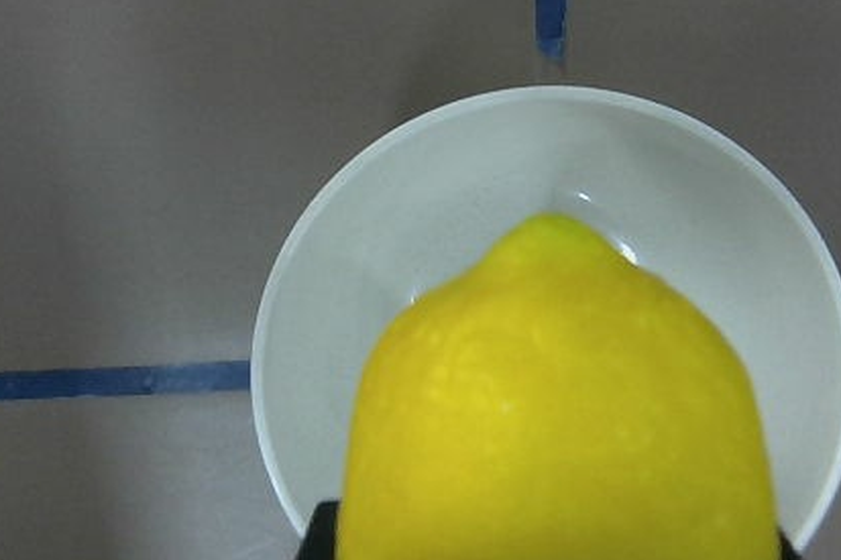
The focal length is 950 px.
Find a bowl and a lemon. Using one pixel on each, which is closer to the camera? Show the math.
Bowl: pixel (685, 202), depth ≈ 26.8 cm
Lemon: pixel (556, 518), depth ≈ 12.4 cm
Comparison: 12.4 < 26.8
Answer: lemon
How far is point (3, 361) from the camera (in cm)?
31.9
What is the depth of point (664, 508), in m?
0.126
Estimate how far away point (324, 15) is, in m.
0.296
